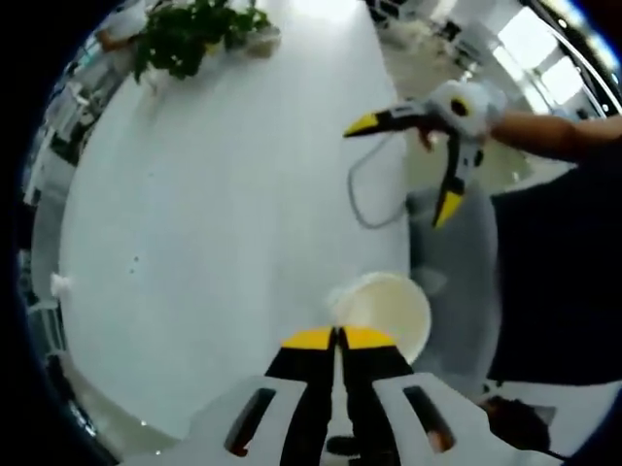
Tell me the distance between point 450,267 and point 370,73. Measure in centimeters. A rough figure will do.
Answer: 59 cm
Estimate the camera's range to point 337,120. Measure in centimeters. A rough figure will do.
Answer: 43 cm
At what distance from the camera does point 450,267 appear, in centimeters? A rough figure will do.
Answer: 35 cm
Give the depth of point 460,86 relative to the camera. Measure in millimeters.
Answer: 177 mm
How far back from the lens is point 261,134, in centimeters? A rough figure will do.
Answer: 39 cm
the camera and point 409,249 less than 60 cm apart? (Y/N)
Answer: Y
